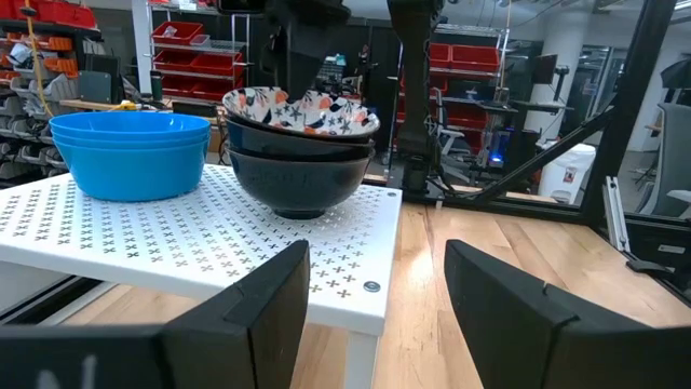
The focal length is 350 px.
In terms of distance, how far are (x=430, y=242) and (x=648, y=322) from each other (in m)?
0.289

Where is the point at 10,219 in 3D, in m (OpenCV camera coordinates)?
(-0.228, 0.015, 0.233)

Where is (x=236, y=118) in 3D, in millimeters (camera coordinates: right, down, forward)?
(-73, -52, 229)

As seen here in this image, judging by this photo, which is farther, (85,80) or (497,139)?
(497,139)

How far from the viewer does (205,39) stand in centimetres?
433.2

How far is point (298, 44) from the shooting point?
0.908ft

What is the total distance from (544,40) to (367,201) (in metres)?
5.100

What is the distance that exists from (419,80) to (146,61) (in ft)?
14.425

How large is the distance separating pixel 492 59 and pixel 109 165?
503.5 cm

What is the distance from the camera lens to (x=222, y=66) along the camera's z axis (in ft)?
15.025

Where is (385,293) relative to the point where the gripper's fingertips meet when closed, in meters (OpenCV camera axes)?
(0.011, 0.033, 0.083)

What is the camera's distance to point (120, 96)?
2468 mm

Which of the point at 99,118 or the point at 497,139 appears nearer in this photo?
the point at 99,118

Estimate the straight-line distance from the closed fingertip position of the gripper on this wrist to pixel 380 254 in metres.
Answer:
0.127

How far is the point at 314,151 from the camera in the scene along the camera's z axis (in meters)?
0.228

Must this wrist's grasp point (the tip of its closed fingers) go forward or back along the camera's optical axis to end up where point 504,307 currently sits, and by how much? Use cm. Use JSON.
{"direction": "back", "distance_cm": 3.6}

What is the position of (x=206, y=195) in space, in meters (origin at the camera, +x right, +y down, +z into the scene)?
(-0.128, -0.003, 0.315)

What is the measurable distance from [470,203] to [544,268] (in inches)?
9.69

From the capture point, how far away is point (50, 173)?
2.679m

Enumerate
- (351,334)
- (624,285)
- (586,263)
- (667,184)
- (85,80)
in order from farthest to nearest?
(85,80) → (667,184) → (586,263) → (624,285) → (351,334)

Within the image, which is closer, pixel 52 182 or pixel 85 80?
pixel 52 182

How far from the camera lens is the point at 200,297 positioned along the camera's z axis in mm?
196

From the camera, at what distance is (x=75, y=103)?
7.941 ft

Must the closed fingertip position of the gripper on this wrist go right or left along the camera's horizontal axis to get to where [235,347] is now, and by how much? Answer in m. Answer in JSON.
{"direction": "left", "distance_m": 0.027}

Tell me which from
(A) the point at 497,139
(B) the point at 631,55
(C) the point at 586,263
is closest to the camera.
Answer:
(C) the point at 586,263

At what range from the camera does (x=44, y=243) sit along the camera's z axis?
0.211 meters

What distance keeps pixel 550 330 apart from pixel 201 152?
310 millimetres
